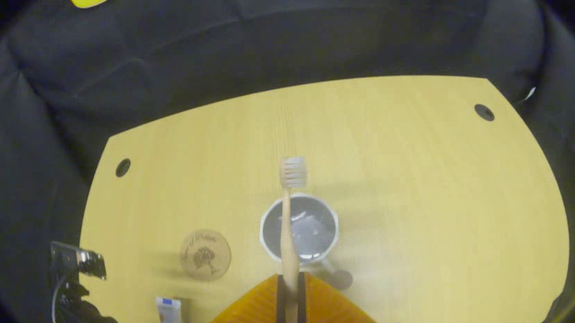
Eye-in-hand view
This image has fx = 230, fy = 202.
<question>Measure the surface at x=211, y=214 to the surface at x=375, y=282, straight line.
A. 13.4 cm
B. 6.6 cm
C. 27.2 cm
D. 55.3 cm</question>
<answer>C. 27.2 cm</answer>
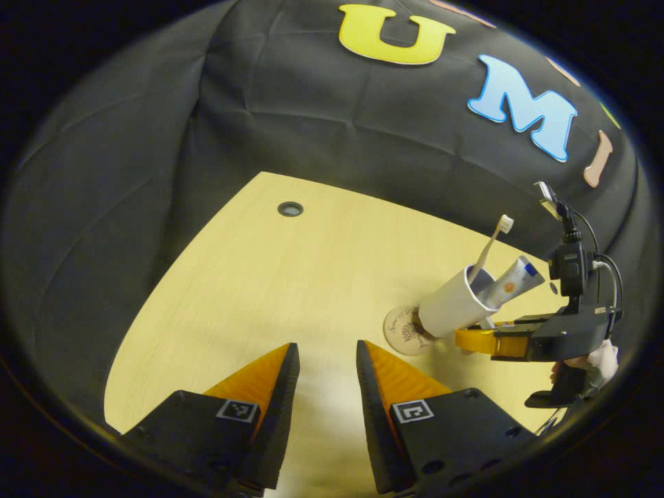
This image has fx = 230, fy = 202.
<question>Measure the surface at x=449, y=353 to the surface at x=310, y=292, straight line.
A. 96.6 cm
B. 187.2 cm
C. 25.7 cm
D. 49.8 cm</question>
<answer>C. 25.7 cm</answer>
